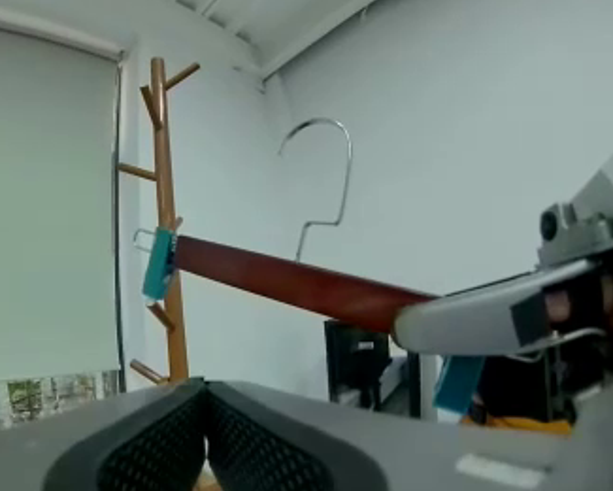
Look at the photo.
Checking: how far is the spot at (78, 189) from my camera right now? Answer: 0.92 metres
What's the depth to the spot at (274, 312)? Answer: 1.51 metres
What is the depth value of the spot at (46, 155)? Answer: 0.81 metres
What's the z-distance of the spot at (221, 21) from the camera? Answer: 1.55 metres
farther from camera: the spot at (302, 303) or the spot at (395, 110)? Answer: The spot at (395, 110)
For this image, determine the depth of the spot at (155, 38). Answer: 1.21 metres
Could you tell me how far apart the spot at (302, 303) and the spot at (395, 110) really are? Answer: 1.65 metres
